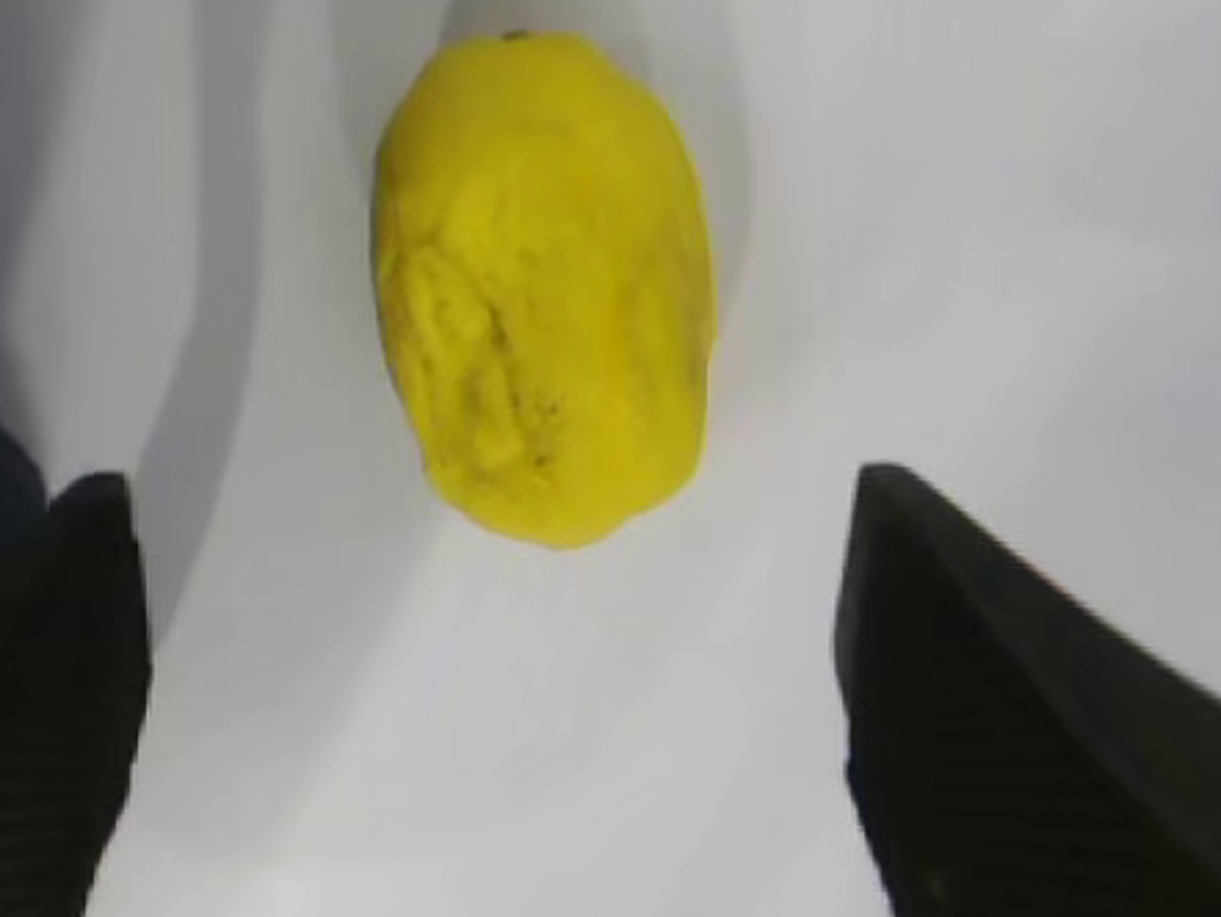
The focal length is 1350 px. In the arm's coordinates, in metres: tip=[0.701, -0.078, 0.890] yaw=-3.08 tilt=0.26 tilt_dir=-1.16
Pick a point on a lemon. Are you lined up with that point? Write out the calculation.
Lemon: at (545, 288)
Where the gripper would land: (517, 388)
Error right in the picture: about 0.004 m
Error up in the picture: about 0.014 m
Picture right, in the arm's axes = (cos(yaw), sin(yaw)) = (cos(-3.08), sin(-3.08)) = (-0.998, -0.062)
Picture up, in the arm's axes = (-sin(yaw), cos(yaw)) = (0.062, -0.998)
Move = error right * picture right + error up * picture up = 0.004 * (-0.998, -0.062) + 0.014 * (0.062, -0.998) = (-0.003, -0.014) m
New position = tip + move = (0.701, -0.078) + (-0.003, -0.014) = (0.698, -0.092) m
Length of the move = sqrt((-0.003)^2 + (-0.014)^2) = 0.014 m
Lined up (within 0.02 m)? 0.014 < 0.02, so yes
